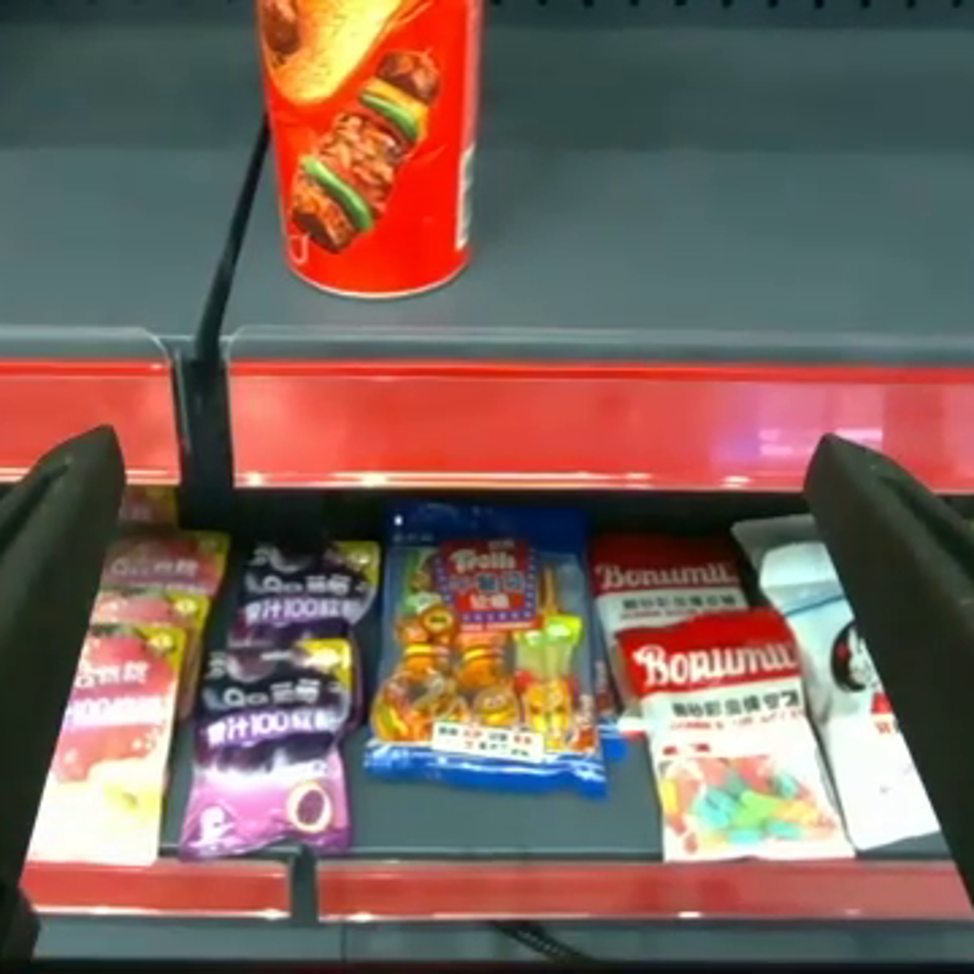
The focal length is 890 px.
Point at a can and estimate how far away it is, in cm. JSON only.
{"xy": [366, 58], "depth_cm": 24.1}
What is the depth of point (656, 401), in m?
0.28
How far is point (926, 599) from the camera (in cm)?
10.1
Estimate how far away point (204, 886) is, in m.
0.58
